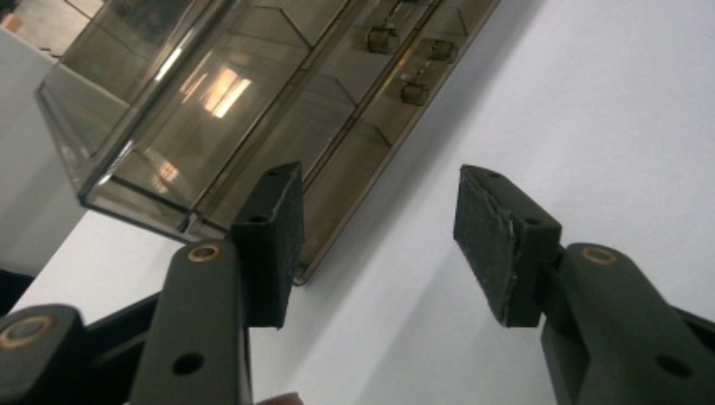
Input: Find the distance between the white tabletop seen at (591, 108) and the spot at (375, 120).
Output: 90 millimeters.
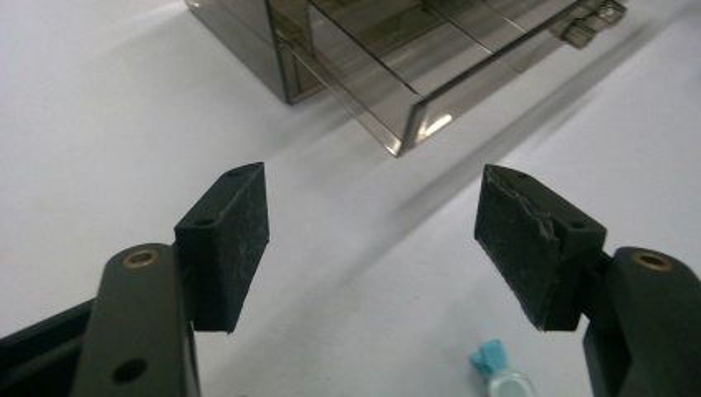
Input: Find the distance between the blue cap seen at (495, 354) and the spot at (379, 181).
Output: 87 millimeters.
